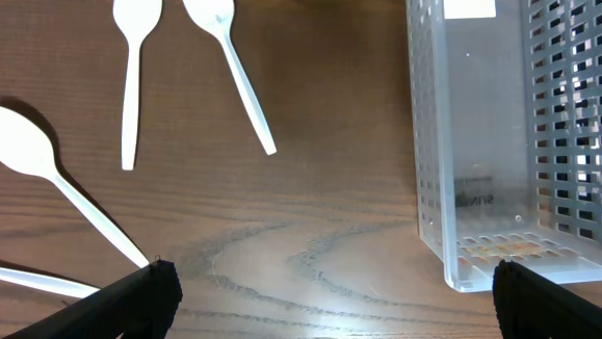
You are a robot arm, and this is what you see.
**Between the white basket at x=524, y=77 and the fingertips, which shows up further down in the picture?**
the fingertips

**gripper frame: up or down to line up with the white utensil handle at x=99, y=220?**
down

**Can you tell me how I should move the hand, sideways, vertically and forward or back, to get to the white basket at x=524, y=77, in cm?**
17.3 centimetres right / 0.7 centimetres up / 23.5 centimetres forward

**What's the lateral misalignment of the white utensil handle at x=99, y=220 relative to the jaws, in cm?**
19.1 centimetres left

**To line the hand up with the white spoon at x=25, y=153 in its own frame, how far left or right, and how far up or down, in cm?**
24.3 centimetres left / 3.9 centimetres down

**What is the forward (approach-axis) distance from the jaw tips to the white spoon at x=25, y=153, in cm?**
16.8 centimetres

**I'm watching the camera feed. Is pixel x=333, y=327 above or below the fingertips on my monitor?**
below

